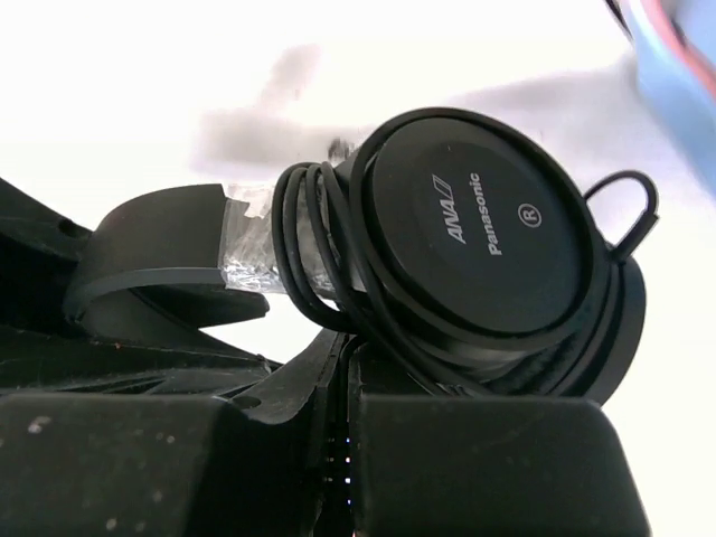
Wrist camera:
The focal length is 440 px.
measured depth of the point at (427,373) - 96 millimeters
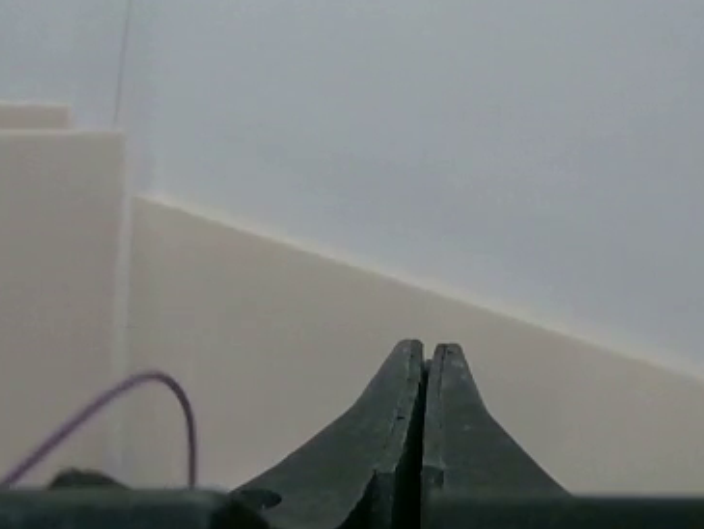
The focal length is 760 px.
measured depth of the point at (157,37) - 983 millimeters
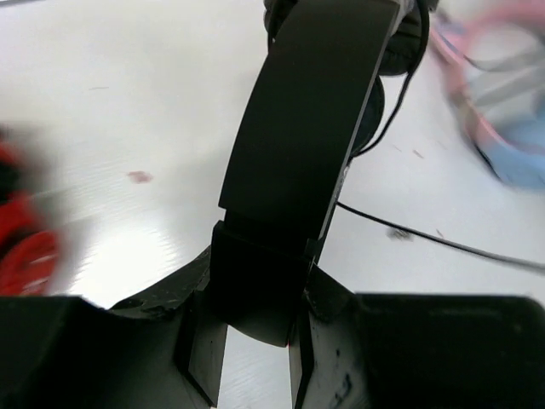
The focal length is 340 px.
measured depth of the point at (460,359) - 30 millimeters
